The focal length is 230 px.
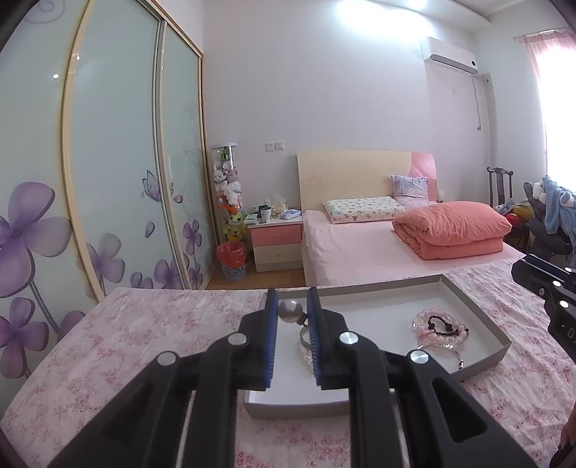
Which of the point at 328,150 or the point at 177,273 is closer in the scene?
the point at 177,273

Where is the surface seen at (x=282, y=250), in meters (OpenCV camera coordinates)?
(-0.049, 0.139, 2.022)

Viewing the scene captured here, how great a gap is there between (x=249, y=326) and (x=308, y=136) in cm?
222.9

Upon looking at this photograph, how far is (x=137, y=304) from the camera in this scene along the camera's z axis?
394 mm

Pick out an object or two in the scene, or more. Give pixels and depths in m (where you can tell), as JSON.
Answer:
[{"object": "tray", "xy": [293, 409], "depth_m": 0.170}, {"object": "bangle", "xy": [440, 350]}, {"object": "pink bracelet", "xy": [438, 326]}]

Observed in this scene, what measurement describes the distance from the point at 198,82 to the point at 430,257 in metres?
2.443

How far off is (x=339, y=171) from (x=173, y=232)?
1540 millimetres

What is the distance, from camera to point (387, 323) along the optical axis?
30.6 cm

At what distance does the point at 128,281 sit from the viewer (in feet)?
3.105

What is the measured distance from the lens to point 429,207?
4.210 ft

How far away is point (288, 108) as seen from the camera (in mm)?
1998

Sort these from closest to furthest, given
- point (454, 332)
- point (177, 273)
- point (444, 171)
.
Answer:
1. point (454, 332)
2. point (177, 273)
3. point (444, 171)

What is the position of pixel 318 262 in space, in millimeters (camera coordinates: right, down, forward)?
(169, 157, 1255)

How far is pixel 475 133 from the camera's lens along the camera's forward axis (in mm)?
1988

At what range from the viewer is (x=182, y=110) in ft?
5.142

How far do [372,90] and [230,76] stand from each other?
4.694 ft

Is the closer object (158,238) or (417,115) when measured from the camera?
(158,238)

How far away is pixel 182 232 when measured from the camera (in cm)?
158.3
